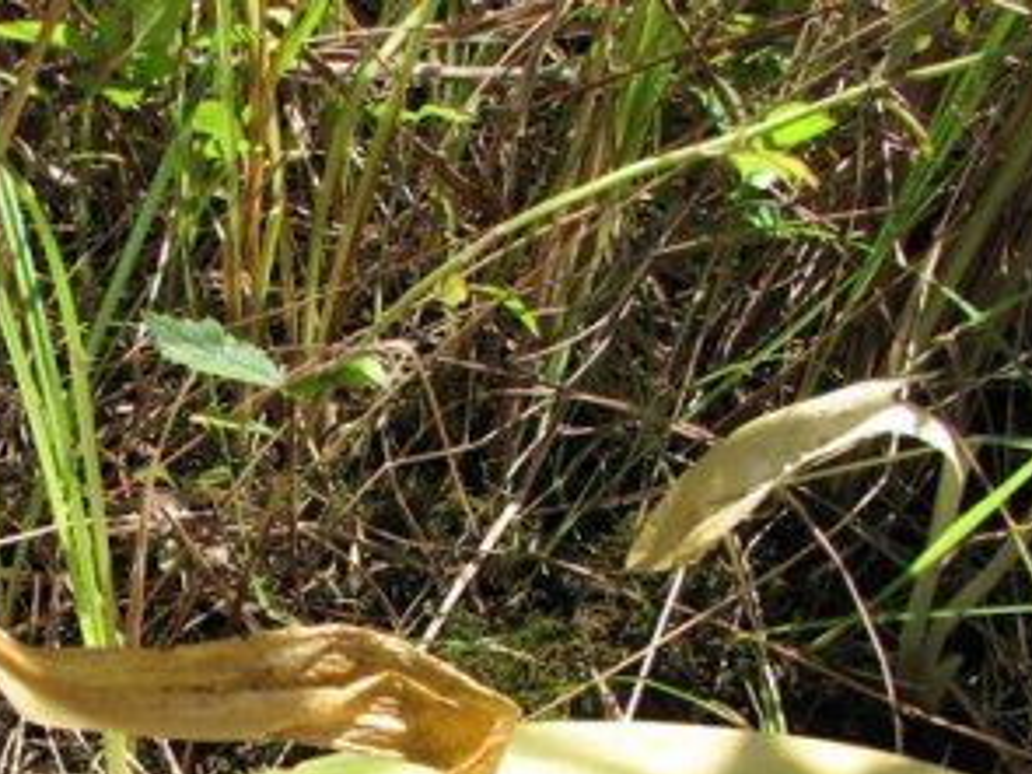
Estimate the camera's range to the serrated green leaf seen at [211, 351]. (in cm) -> 46.7 centimetres
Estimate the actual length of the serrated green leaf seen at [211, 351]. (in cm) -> 2.6 centimetres
